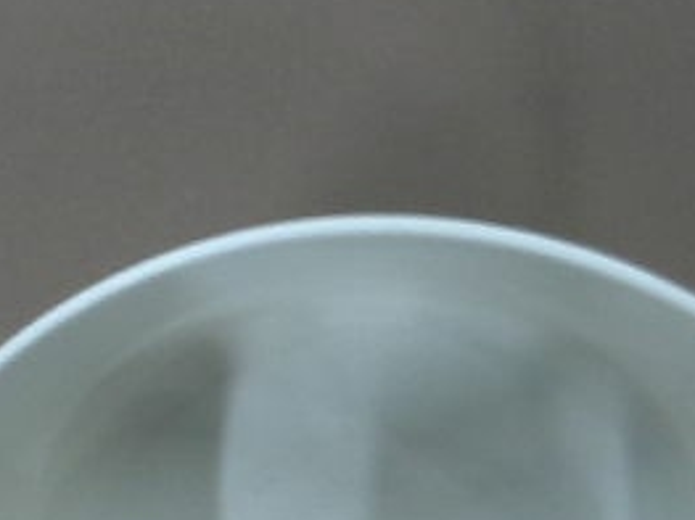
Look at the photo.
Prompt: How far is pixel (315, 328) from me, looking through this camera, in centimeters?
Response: I'd say 15.5 cm.

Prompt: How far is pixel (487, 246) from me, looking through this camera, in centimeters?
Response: I'd say 12.6 cm.

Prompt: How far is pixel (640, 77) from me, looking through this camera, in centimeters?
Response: I'd say 16.1 cm.

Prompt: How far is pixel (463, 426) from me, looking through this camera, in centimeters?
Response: I'd say 15.8 cm.

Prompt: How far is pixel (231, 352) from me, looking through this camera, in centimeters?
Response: I'd say 15.4 cm.

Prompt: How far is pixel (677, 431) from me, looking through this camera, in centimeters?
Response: I'd say 14.8 cm.

